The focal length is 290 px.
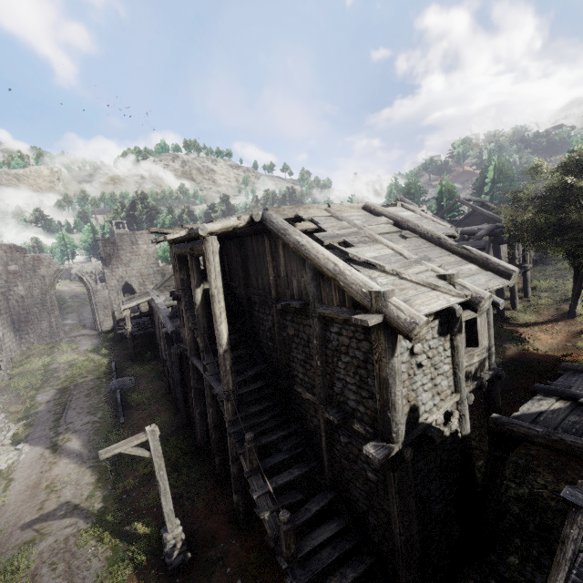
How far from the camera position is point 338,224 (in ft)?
32.9

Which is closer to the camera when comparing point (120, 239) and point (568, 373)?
point (568, 373)

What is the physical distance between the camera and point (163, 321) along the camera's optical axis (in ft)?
57.2

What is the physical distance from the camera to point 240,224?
9.67m

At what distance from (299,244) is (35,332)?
35.2m

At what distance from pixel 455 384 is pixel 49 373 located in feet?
97.4

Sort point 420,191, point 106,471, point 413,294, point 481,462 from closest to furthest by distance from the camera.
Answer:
point 413,294, point 481,462, point 106,471, point 420,191

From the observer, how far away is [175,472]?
1344 cm

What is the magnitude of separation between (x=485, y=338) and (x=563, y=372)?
9.36 ft

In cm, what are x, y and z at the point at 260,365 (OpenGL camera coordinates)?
(-127, -299, -1173)

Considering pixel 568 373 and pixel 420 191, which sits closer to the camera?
pixel 568 373

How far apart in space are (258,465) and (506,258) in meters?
25.8

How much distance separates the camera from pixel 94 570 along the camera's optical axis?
947cm

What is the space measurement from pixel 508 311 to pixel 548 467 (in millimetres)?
13295

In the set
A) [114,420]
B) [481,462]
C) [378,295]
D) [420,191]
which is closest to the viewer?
[378,295]

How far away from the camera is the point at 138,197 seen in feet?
241

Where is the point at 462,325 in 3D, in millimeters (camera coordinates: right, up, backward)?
(4509, -902, -7695)

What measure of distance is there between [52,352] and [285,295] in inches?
1205

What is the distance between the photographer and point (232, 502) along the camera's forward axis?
37.9 ft

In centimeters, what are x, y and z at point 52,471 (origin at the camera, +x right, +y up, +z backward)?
(-1140, -858, -1390)

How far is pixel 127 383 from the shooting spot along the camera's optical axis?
21.7 meters

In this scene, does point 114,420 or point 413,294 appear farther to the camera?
point 114,420

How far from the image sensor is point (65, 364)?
2569cm
